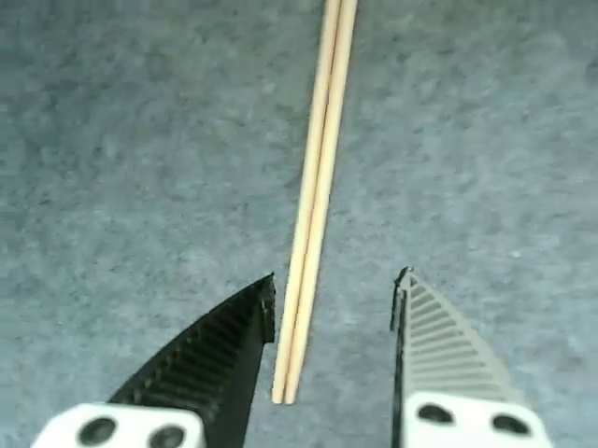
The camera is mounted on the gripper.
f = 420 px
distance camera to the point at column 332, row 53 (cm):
15.3
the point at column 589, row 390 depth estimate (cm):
15.8
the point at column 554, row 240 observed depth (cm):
15.3
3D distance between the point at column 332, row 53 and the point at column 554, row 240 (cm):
10.5
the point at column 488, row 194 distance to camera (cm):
15.4
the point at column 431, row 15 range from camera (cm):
14.9
